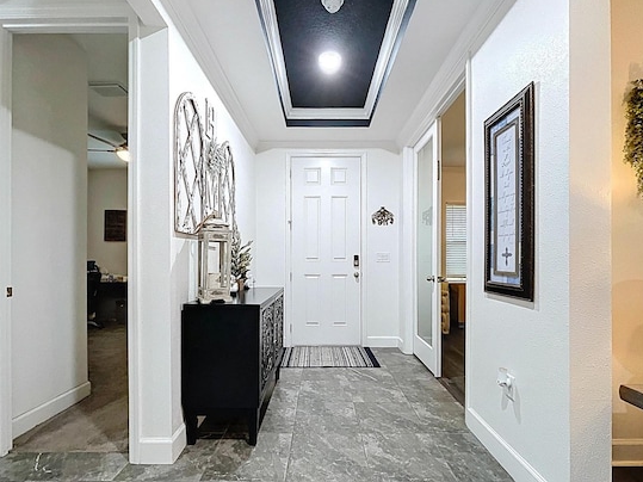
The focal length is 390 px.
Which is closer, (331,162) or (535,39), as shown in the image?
(535,39)

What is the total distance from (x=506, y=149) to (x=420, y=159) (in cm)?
223

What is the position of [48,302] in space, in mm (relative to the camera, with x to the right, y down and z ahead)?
(-1891, 427, 2675)

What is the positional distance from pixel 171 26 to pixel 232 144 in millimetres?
1486

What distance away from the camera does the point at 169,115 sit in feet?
6.89

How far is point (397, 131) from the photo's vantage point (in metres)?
4.36

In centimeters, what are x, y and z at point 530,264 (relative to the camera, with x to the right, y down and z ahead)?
(94, 11, 173)

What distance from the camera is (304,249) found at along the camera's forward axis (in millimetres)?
4739

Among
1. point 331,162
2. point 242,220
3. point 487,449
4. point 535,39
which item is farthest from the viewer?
point 331,162

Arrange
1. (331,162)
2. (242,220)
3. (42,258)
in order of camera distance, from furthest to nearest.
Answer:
1. (331,162)
2. (242,220)
3. (42,258)

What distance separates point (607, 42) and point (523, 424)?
1.66 m

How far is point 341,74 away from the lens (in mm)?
3298

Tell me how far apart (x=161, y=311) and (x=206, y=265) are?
15.7 inches

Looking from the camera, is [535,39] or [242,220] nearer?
[535,39]

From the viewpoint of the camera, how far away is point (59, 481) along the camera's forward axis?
1855mm

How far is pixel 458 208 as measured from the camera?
6.52 meters

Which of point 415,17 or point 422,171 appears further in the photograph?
point 422,171

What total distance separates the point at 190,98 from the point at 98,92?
87.5 inches

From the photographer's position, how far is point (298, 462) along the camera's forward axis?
2023mm

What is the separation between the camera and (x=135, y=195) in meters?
2.08

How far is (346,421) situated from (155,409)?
3.93ft

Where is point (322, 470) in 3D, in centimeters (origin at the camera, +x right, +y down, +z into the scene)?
(1, 118, 194)

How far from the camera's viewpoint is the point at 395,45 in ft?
8.70
